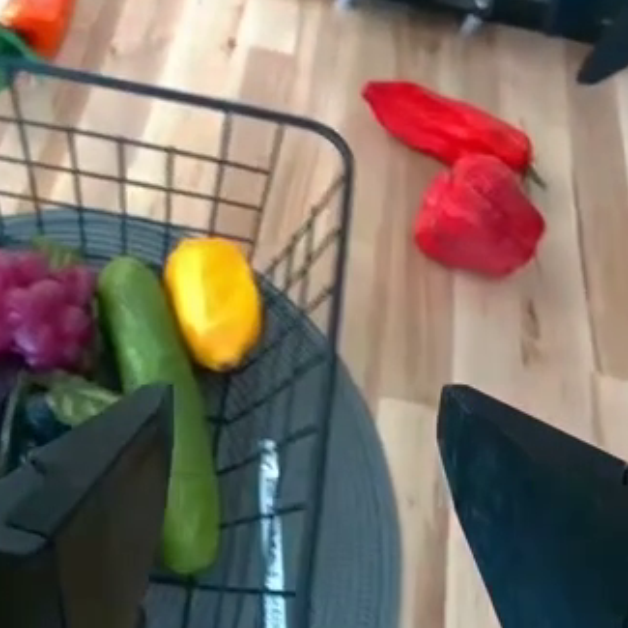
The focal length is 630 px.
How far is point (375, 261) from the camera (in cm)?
40.1
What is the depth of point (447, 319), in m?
0.389
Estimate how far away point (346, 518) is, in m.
0.329
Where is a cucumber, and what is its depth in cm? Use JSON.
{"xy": [192, 474], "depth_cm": 29.3}
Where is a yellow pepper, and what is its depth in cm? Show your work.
Pixel: (215, 300)
Opposite edges: (194, 237), (239, 365)
Span in pixels = √((239 - 194)² + (365 - 237)²) = 136 px
Physical span ≈ 7.4 cm
Distance = focal length · physical span / span in pixels = 630 · 7.4 / 136 = 34.3 cm
